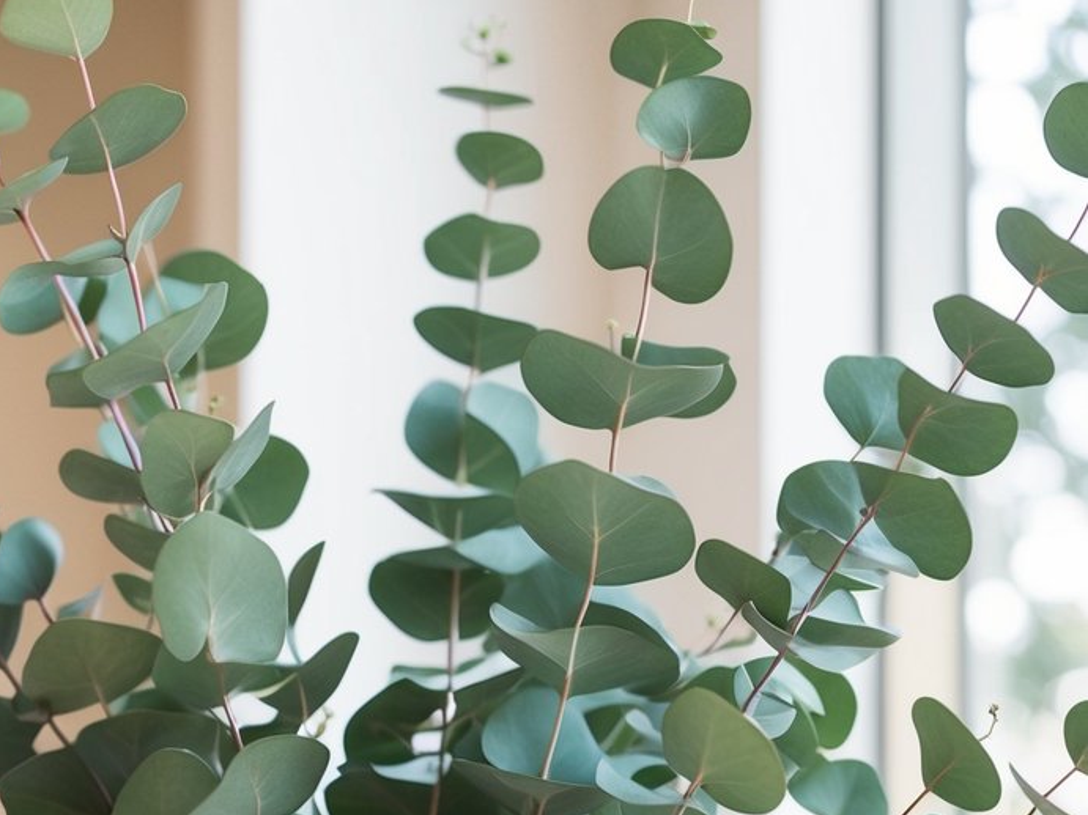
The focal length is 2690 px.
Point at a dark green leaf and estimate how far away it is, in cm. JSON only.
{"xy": [663, 233], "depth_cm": 81.6}
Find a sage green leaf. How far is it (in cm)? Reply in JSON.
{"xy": [606, 384], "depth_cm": 80.2}
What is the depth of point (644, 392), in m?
0.808
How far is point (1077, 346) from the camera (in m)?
1.203
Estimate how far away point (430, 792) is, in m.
0.926
